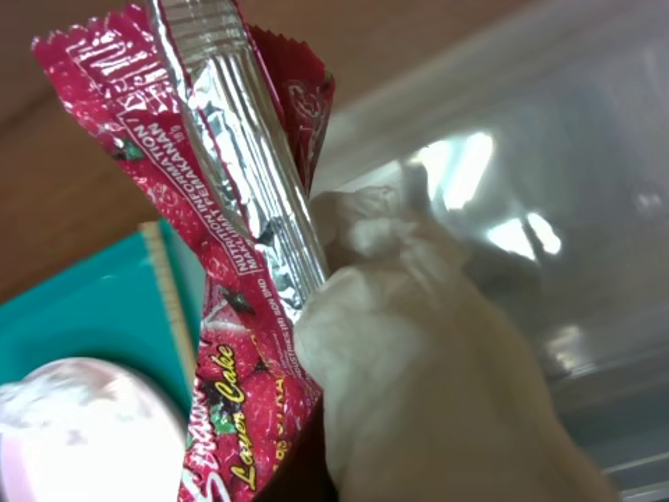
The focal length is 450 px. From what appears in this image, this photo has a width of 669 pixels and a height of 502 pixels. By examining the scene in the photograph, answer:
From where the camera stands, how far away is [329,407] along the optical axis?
0.080 meters

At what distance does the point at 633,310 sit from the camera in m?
0.245

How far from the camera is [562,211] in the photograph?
25.2 cm

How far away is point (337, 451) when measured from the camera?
67 mm

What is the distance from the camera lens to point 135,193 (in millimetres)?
341

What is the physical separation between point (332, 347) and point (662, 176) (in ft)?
0.787

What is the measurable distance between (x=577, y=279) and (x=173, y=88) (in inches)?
9.45

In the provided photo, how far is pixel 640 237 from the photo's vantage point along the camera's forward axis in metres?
0.242

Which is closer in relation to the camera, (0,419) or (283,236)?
(283,236)

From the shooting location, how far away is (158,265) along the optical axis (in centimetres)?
31.9

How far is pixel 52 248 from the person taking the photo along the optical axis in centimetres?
36.9

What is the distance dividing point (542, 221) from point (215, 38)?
221 mm

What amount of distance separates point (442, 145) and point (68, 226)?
0.293m

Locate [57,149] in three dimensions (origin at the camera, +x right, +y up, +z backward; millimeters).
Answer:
(-216, 79, -359)

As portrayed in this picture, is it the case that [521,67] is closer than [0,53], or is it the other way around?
[521,67]

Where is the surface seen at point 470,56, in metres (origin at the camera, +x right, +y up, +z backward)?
(0.080, 0.114, -0.261)

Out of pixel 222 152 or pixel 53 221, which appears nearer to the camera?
pixel 222 152
